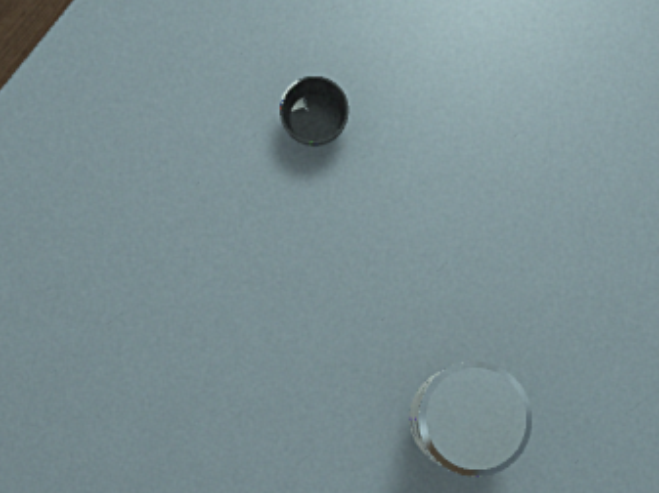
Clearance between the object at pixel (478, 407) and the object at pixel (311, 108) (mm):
172
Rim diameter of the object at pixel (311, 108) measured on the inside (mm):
44
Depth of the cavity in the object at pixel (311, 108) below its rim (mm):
26
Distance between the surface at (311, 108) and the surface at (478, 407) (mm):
258
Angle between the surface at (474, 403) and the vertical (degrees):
90
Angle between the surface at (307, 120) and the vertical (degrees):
90
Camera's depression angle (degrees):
82
